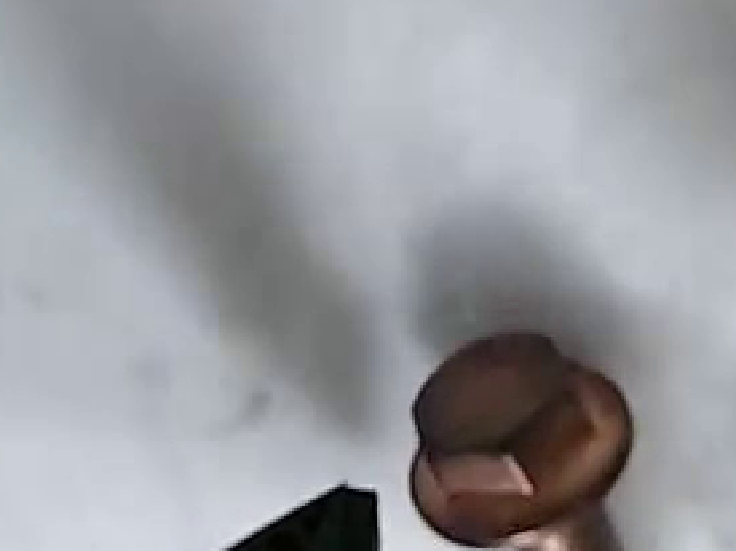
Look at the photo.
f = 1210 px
1. For the log: distance between the copper bolt at [520, 450] and the surface at [287, 421]? Roughly is fine.
32 mm
2. In this image, is the surface at [584, 341] over 170 mm away from the camera? True or false?
False
3. How far is the surface at [220, 33] from where the picture was taken? Roughly is fine.
102 mm
